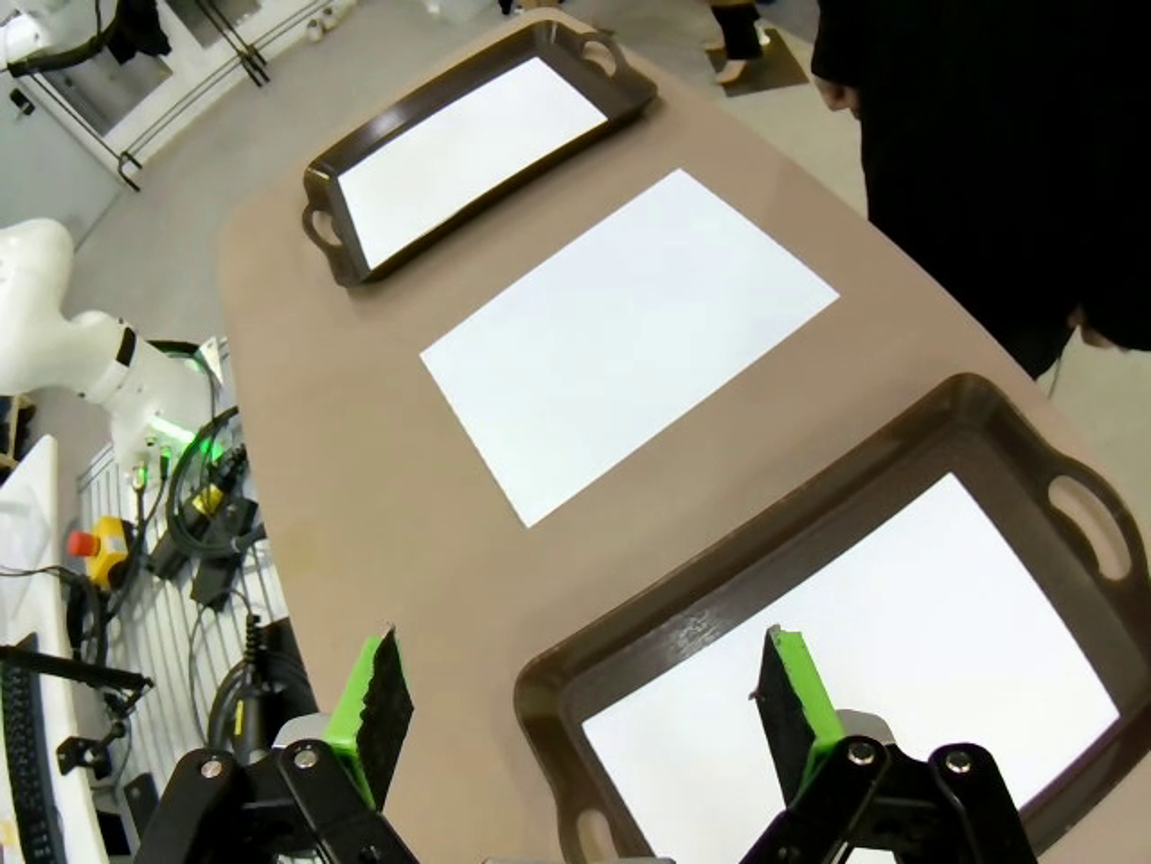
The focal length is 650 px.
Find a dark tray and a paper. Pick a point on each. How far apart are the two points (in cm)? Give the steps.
Dark tray: at (964, 431), depth ≈ 39.6 cm
Paper: at (673, 296), depth ≈ 52.0 cm
Offset across the image ≈ 22.1 cm
Depth offset = 52.0 − 39.6 = 12.4 cm
Distance = √(offset across the image² + depth offset²) = √(22.1² + 12.4²) = 25.3 cm
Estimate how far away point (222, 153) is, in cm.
293.7
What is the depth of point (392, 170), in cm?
71.3
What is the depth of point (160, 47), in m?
2.676
